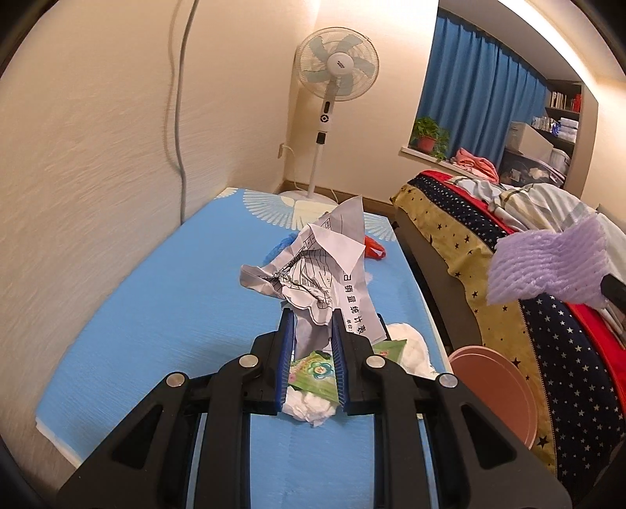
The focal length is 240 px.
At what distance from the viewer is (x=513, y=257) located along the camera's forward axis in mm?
163

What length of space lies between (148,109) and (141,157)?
7.2 cm

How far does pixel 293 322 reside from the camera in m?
0.111

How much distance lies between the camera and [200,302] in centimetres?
28.9

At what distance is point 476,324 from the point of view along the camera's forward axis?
0.483m

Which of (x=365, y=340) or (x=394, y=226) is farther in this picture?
(x=394, y=226)

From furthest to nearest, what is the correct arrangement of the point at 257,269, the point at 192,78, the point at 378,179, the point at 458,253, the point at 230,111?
the point at 378,179 → the point at 458,253 → the point at 230,111 → the point at 192,78 → the point at 257,269

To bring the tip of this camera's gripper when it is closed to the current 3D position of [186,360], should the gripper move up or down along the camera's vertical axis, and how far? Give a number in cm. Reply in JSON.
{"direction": "down", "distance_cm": 7.8}

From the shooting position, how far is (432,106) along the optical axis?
5.636 feet

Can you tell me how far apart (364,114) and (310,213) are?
1145 mm

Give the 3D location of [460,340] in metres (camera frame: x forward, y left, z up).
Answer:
(0.537, -0.400, -0.230)

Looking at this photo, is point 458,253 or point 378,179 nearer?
point 458,253

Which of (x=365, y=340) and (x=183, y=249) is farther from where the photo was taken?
(x=183, y=249)

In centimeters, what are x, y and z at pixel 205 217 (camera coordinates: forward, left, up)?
(45.9, 22.1, 7.8)

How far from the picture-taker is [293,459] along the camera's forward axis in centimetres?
15.6

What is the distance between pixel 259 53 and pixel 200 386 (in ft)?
2.571

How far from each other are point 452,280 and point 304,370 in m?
0.602

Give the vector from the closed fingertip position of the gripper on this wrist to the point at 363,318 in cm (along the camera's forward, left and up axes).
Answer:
(0.1, -2.9, -0.1)

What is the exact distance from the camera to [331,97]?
3.645 ft

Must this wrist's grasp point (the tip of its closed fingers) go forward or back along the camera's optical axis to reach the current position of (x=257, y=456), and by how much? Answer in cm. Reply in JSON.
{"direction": "forward", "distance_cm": 2.1}

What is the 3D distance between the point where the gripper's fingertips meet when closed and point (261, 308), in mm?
193

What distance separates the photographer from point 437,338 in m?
0.307

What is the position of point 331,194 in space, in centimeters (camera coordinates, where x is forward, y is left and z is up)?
(163.1, -12.6, 42.7)

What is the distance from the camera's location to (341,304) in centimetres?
13.4

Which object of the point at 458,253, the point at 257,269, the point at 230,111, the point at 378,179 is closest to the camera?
the point at 257,269

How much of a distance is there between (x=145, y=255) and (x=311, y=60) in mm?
1171

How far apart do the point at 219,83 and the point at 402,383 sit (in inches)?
22.01
